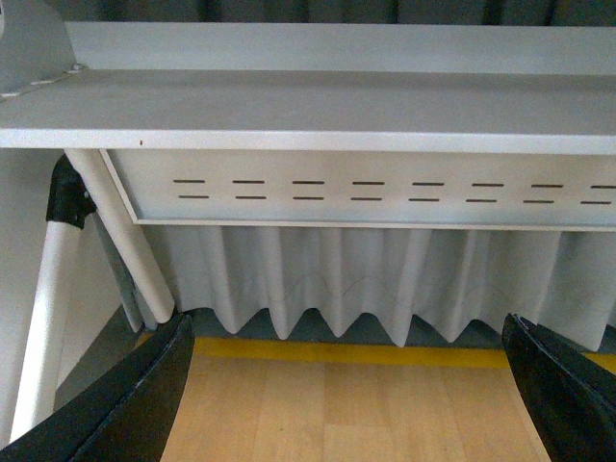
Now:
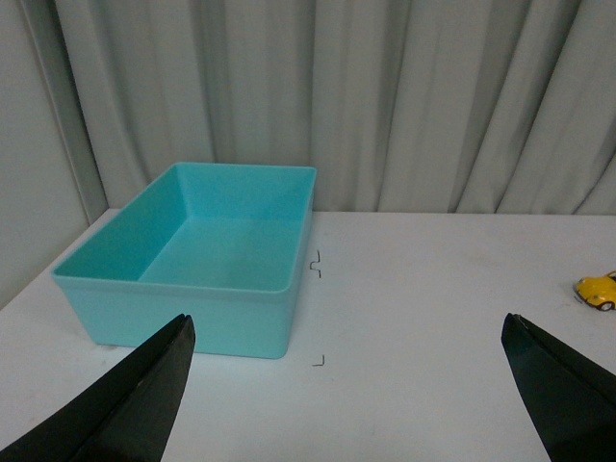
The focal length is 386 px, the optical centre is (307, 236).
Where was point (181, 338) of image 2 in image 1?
on the gripper
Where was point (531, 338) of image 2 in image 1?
on the gripper
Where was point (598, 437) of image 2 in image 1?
on the gripper
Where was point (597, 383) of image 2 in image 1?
on the gripper
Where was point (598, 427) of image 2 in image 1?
on the gripper
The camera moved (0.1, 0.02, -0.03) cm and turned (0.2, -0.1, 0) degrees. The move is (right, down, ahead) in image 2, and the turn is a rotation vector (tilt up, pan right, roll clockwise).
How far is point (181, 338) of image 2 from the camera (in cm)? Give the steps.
Match in image 1: it moves with the camera, so can't triangulate
Depth by eye ≈ 9.2 cm
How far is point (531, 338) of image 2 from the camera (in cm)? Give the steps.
Match in image 1: it moves with the camera, so can't triangulate
Depth by eye ≈ 8.9 cm
